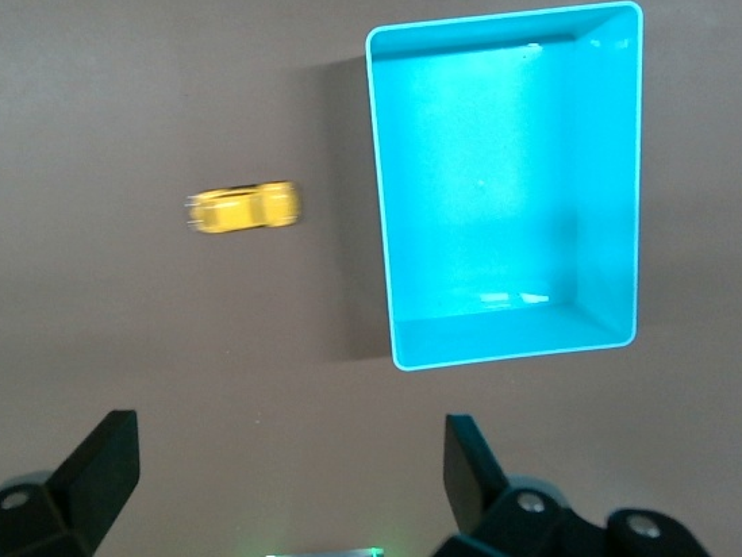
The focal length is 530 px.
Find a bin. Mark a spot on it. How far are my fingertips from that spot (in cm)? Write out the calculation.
Where the fingertips would meet: pixel (297, 425), depth ≈ 16.4 cm
Bin: pixel (504, 187), depth ≈ 58.0 cm
Forward = object depth − fingertip depth = 58.0 − 16.4 = 41.6 cm
Right of the fingertips ≈ 20.3 cm
Down from the fingertips ≈ -11.2 cm
Straight-line distance = √(forward² + right² + down²) = √(41.6² + 20.3² + (-11.2)²) = 47.6 cm
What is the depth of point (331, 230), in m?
0.587
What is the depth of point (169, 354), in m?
0.613
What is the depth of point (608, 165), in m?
0.515
